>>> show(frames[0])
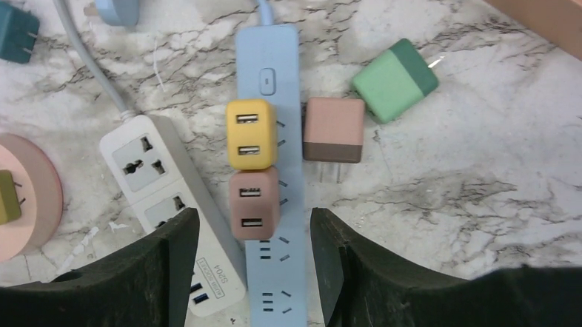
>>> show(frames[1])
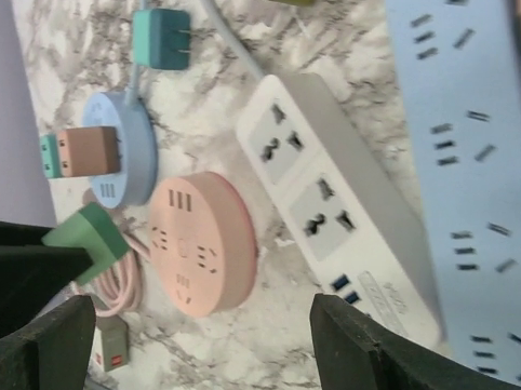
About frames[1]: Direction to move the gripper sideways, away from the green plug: right.
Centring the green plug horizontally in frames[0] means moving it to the left.
